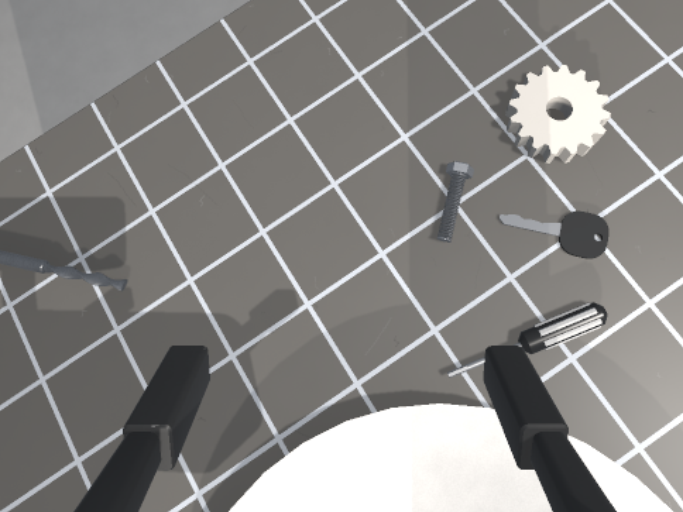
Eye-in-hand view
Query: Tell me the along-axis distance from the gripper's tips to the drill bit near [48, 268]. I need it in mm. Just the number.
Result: 166
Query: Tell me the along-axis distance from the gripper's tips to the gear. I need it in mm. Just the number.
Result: 172
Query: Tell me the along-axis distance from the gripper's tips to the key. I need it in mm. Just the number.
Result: 145
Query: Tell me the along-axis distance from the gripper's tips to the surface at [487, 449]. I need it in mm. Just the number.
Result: 86
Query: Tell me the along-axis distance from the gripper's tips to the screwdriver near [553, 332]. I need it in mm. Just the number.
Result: 113
